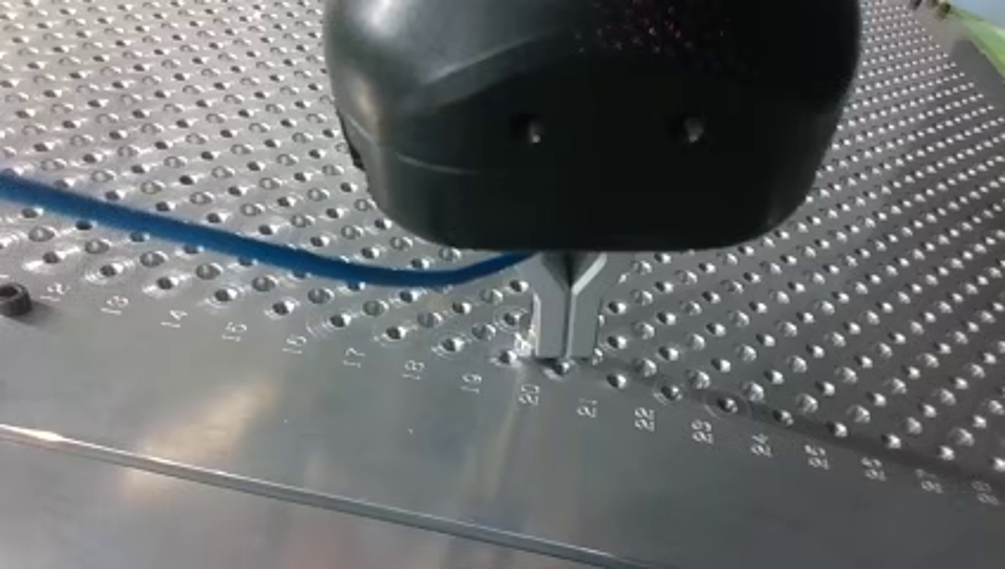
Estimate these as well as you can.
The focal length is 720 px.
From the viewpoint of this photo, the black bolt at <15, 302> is 0.226 metres away.
